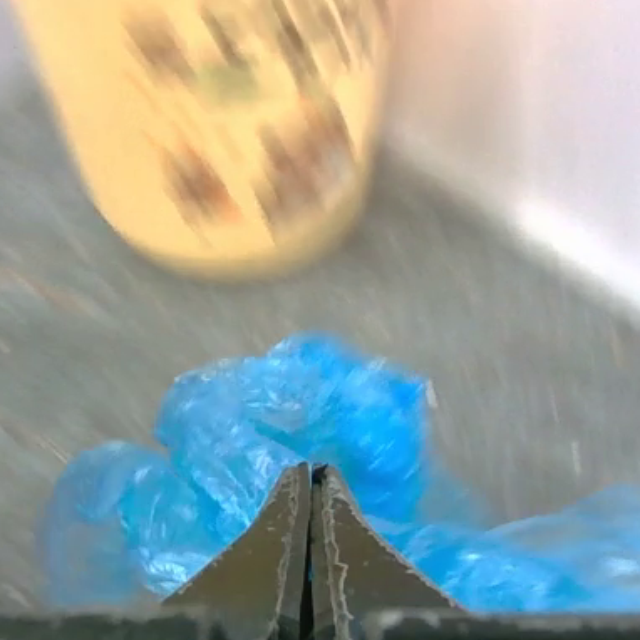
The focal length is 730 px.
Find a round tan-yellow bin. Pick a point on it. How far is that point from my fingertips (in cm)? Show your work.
Where the fingertips would meet: at (310, 481), depth ≈ 15.0 cm
Round tan-yellow bin: at (215, 87), depth ≈ 37.0 cm
Ahead = object depth − fingertip depth = 37.0 − 15.0 = 22.0 cm
Right of the fingertips ≈ -5.1 cm
Down from the fingertips ≈ -17.7 cm
Total distance = √(ahead² + right² + down²) = √(22.0² + (-5.1)² + (-17.7)²) = 28.7 cm
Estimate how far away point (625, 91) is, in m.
0.441
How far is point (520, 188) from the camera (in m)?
0.541
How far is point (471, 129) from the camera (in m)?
0.542
